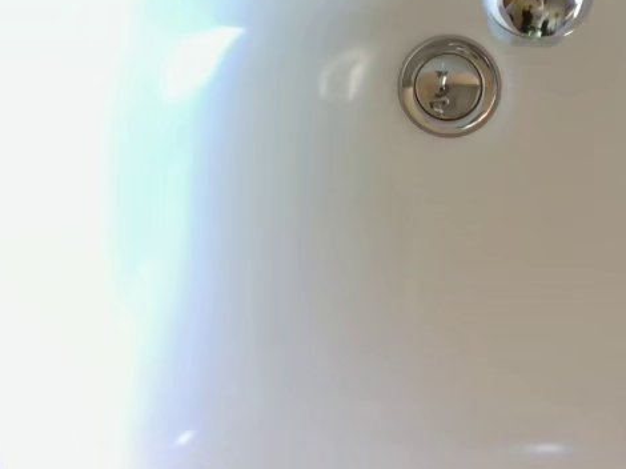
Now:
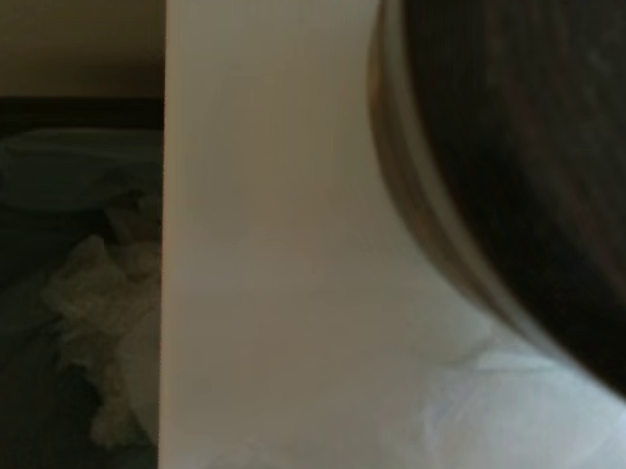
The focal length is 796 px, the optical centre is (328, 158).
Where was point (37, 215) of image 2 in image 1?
out of view
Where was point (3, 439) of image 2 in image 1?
out of view
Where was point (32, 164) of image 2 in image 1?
out of view
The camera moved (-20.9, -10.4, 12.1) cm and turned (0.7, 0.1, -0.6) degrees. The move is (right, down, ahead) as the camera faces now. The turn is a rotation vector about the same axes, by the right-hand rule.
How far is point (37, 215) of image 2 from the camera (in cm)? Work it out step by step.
In image 1: out of view, so can't triangulate
Depth ≈ 70.2 cm
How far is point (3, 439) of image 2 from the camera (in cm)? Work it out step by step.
In image 1: out of view, so can't triangulate
Depth ≈ 68.7 cm
